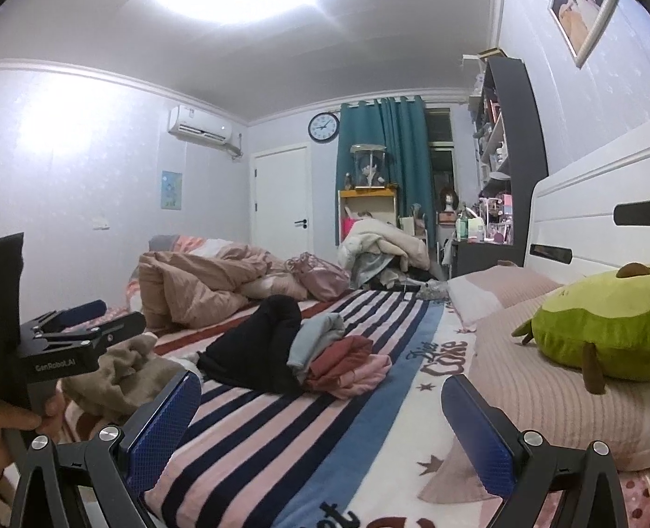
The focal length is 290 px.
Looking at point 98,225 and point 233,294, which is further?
point 98,225

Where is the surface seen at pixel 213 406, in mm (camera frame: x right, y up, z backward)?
(-207, -259, -453)

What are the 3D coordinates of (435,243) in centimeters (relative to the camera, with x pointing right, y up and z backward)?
(117.4, 22.9, -289.7)

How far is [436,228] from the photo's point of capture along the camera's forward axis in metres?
2.932

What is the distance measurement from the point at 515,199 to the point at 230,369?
1.564 metres

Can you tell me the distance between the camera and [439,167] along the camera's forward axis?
291.6 centimetres

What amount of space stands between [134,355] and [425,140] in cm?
316.8

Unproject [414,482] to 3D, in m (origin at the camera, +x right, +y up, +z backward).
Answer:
(0.114, -0.267, -0.267)

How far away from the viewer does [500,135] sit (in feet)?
4.982

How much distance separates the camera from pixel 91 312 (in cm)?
22.7

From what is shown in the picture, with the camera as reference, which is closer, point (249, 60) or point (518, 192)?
point (518, 192)

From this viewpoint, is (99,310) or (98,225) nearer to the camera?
(99,310)

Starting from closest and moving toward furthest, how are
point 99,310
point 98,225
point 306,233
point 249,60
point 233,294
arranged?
point 99,310, point 233,294, point 98,225, point 249,60, point 306,233

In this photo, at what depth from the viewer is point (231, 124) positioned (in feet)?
10.929

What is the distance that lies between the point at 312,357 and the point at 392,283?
1600mm

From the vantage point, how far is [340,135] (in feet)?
10.381

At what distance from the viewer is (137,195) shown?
2252mm

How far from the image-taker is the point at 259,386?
52.7 cm

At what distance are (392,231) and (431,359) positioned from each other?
1492 millimetres

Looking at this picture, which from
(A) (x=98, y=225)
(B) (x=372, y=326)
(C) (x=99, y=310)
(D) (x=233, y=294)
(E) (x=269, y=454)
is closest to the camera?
(C) (x=99, y=310)

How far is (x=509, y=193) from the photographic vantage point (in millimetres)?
1811

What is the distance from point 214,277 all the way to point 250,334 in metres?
0.550

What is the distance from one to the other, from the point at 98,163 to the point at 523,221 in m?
3.136
